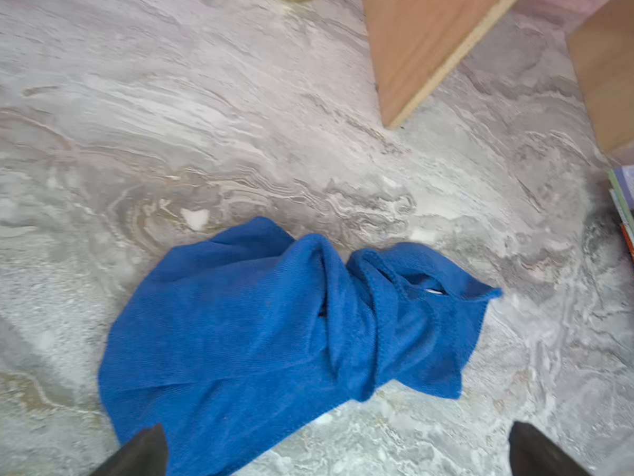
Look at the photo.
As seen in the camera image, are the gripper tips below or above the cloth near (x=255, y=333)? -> below
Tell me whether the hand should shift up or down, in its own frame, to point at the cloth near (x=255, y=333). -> down
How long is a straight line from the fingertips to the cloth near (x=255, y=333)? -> 0.166 metres
